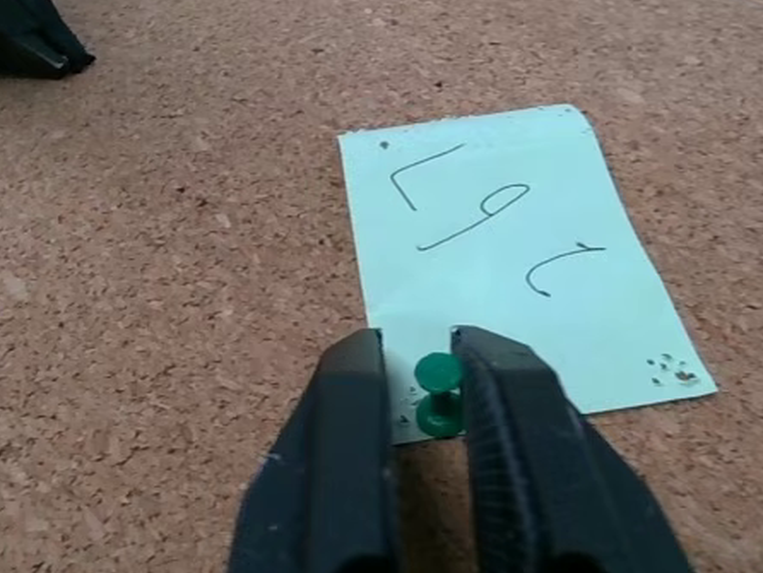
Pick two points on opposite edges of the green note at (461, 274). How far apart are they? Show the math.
Real size ≈ 5.1 cm
Endpoints: (361, 290), (643, 246)
Apparent size = sqrt((643 - 361)^2 + (290 - 246)^2) = 285 px
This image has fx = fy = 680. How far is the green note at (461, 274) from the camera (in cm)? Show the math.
Depth = focal length * real size / apparent size = 680 * 5.1 / 285 = 12.2 cm
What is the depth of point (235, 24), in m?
0.183
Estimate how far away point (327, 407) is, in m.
0.075
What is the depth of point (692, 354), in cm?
10.7
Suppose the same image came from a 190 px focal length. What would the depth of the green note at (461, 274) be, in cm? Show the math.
Depth = focal length * real size / apparent size = 190 * 5.1 / 285 = 3.4 cm
